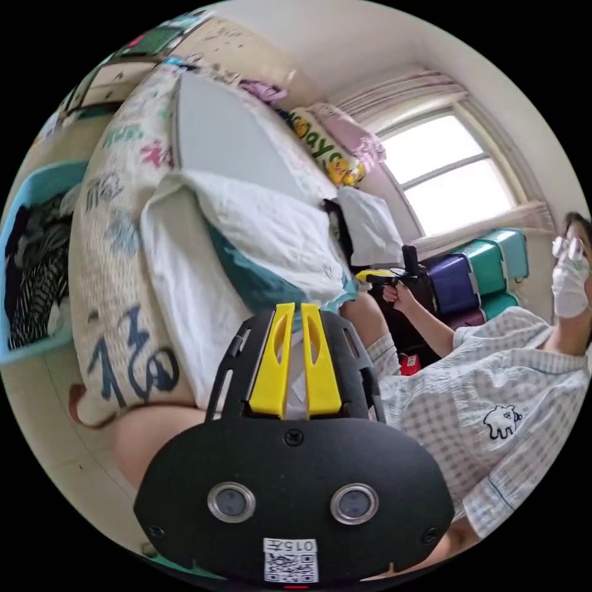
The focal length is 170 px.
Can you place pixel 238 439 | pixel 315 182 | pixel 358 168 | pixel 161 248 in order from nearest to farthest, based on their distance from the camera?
pixel 238 439
pixel 161 248
pixel 315 182
pixel 358 168

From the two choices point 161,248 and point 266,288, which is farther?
point 266,288

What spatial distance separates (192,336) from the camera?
0.16 meters

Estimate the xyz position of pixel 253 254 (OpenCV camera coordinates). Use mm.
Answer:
(-67, -71, 251)

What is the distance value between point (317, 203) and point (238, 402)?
77.4cm

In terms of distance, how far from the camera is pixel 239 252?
23.0 centimetres

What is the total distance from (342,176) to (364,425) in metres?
1.61

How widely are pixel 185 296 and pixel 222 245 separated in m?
0.09

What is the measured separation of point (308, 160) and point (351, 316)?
1.08 meters

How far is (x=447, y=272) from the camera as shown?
93.8 cm

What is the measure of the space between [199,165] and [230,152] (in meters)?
0.14

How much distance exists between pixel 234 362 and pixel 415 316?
0.57 meters

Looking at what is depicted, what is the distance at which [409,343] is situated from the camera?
111.8cm

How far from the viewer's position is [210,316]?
0.591 ft

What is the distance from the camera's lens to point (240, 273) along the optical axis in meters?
0.22

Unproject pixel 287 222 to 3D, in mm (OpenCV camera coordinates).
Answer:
(-22, -175, 357)

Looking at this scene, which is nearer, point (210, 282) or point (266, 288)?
point (210, 282)

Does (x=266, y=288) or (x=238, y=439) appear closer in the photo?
(x=238, y=439)

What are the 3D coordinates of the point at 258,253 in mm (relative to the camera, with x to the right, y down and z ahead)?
(-61, -75, 257)

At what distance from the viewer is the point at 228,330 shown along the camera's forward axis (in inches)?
7.57

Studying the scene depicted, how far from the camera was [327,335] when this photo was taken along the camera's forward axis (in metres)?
0.09

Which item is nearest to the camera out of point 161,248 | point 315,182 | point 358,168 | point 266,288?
point 161,248

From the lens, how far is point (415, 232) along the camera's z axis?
1397mm
